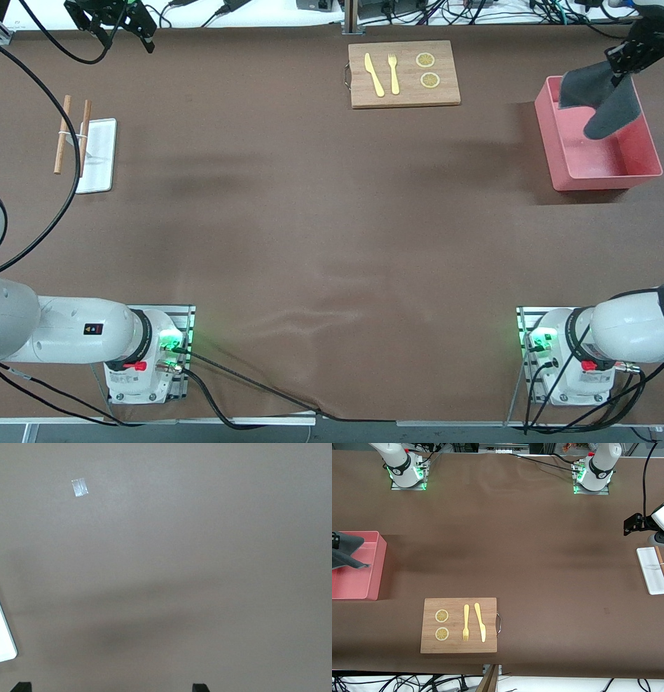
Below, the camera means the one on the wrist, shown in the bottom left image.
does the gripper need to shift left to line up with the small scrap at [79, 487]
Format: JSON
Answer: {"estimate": true}
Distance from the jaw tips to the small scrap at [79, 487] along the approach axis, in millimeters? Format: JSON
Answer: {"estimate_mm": 365}
